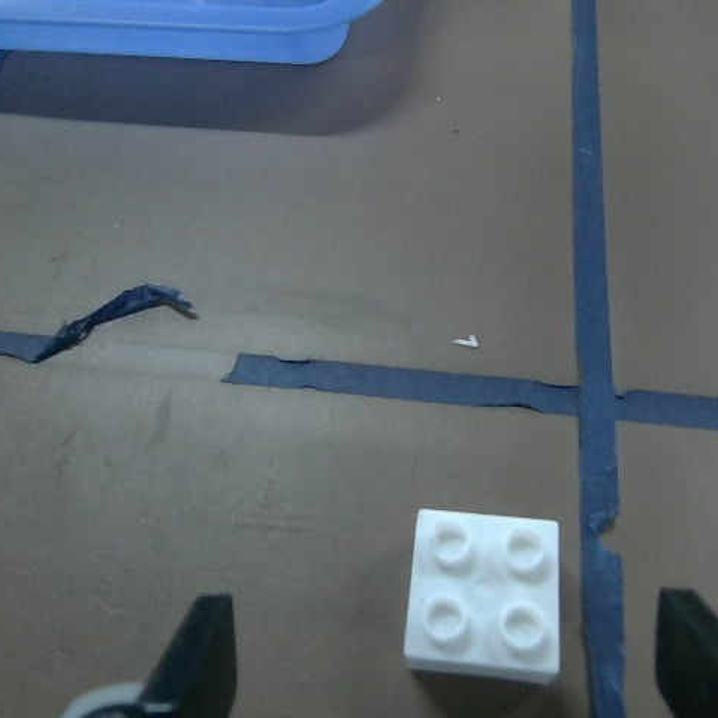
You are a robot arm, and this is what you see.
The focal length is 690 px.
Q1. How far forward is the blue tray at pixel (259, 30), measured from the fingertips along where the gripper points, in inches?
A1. 3.7 inches

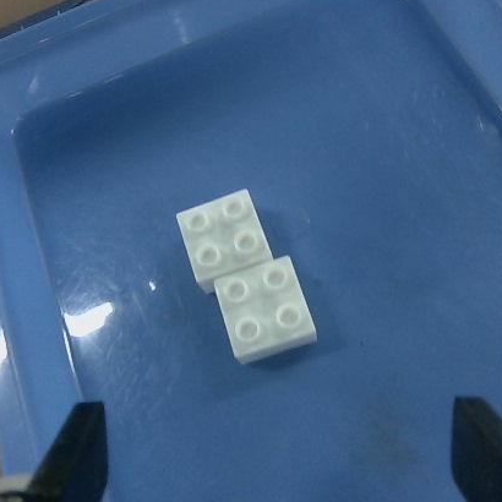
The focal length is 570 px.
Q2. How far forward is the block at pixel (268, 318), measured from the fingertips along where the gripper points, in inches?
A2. 2.1 inches

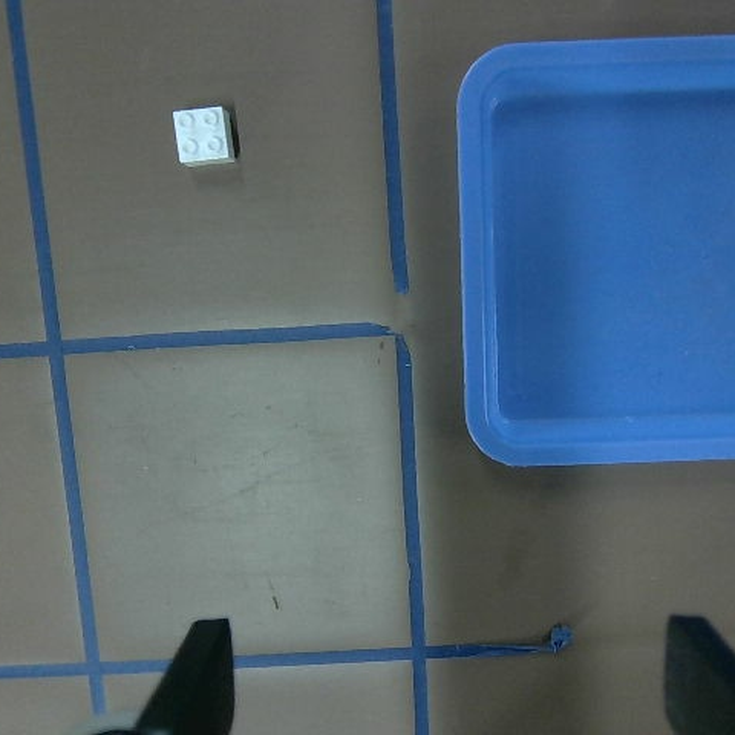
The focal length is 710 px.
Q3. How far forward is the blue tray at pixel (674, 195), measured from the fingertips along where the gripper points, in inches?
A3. 12.8 inches

